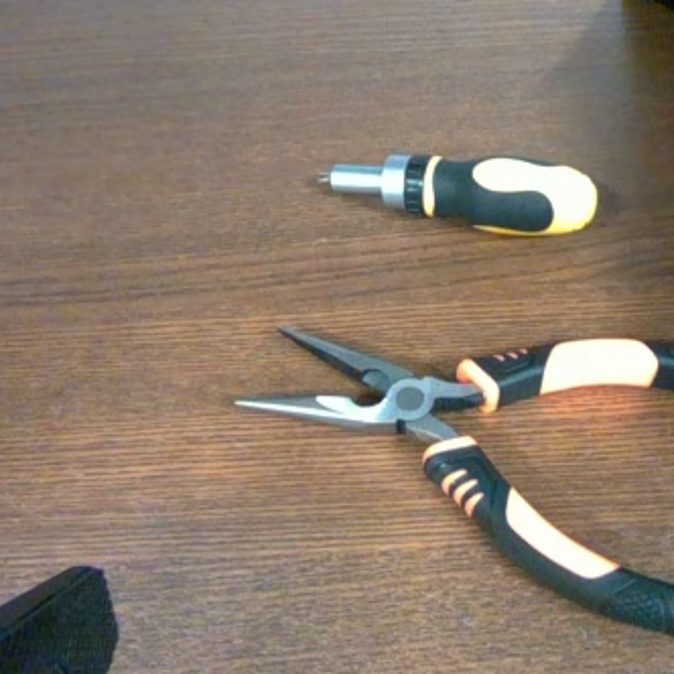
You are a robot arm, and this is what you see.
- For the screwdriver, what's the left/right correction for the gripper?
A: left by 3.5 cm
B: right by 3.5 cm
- B
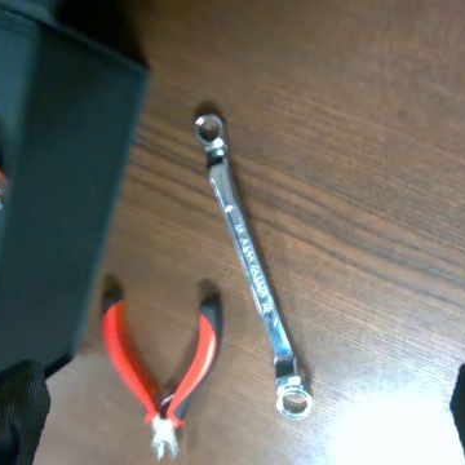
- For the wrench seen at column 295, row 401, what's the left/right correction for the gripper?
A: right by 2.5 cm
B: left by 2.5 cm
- A
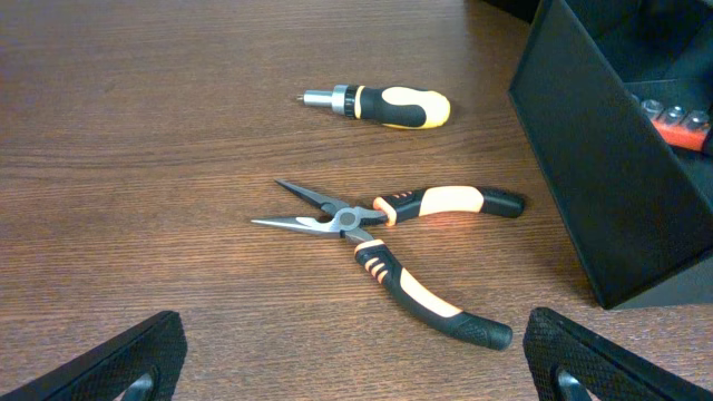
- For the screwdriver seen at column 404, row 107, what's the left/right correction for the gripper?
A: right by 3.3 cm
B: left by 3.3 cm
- A
